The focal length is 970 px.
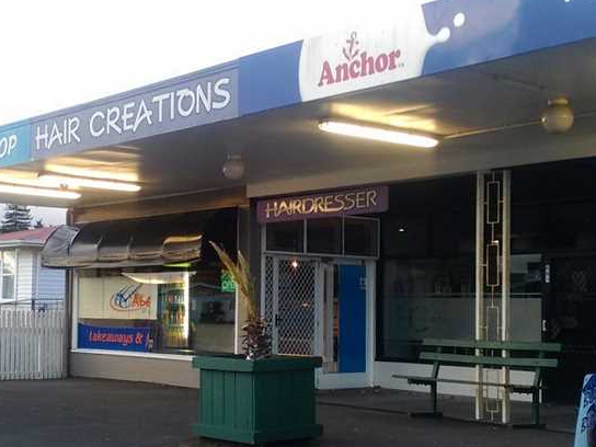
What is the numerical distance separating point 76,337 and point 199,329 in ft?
12.2

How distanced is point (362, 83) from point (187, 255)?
7577 millimetres

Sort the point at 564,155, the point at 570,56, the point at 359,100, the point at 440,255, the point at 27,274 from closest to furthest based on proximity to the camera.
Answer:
the point at 570,56, the point at 359,100, the point at 564,155, the point at 440,255, the point at 27,274

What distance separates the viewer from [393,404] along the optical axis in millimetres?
14602

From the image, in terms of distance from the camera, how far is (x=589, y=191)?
13.5m

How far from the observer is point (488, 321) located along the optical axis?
41.8 ft

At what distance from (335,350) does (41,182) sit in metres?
5.72

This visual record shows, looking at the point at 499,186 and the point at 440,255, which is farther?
the point at 440,255

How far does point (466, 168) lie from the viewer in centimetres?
1363

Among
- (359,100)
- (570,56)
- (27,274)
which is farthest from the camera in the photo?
(27,274)

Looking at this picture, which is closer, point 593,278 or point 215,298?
point 593,278

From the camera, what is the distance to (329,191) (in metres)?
15.4

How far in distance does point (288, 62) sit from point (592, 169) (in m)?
5.14

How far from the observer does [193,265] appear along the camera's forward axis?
17.2 meters

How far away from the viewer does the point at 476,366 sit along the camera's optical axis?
13578 mm

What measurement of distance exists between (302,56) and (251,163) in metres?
4.66

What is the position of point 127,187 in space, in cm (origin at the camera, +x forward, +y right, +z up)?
(1695, -298, 63)

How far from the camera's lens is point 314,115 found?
437 inches

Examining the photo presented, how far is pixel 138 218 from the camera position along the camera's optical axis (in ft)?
59.9

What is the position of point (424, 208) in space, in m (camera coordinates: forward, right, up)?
(15.97, 2.04, 0.23)

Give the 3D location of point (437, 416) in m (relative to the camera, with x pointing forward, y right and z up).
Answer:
(12.81, 1.83, -2.54)

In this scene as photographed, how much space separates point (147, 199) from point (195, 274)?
1.97 metres

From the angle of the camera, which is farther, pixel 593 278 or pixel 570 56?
pixel 593 278
